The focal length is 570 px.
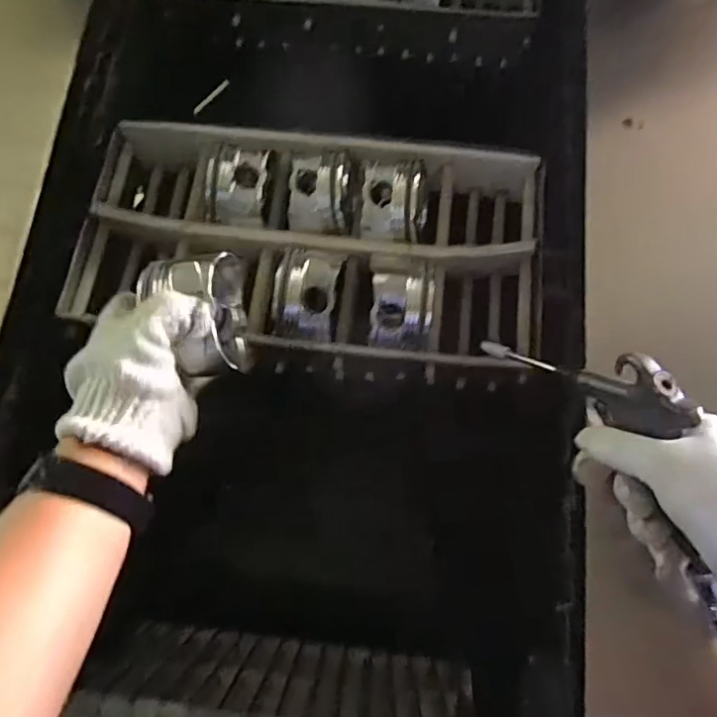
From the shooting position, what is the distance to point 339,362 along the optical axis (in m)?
0.50

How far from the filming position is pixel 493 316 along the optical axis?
21.69 inches

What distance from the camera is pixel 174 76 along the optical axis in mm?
687

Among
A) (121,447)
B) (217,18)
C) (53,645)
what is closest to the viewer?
(53,645)

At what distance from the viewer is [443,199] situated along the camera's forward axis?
1.819 ft

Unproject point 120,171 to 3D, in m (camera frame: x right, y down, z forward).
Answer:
(-0.236, -0.185, 0.567)

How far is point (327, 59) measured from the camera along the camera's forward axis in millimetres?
674

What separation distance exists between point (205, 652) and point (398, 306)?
506mm

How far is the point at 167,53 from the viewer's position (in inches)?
26.50

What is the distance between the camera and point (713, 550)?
310 millimetres

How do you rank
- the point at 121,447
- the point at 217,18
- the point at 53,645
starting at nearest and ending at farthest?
the point at 53,645
the point at 121,447
the point at 217,18

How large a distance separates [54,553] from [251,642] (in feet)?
1.69

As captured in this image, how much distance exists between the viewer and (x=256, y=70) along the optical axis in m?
0.69

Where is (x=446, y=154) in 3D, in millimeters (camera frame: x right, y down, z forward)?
(82, -191, 537)

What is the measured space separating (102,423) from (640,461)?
30.8cm

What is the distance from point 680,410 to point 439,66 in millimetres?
516

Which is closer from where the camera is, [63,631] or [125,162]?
[63,631]

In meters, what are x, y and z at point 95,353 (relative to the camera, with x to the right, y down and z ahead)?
(-0.159, -0.003, 0.344)

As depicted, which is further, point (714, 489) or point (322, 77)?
point (322, 77)

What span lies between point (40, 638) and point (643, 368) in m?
0.35

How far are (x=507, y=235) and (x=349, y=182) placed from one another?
0.560 feet

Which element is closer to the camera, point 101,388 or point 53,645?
point 53,645

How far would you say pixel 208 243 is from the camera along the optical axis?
1.753 feet
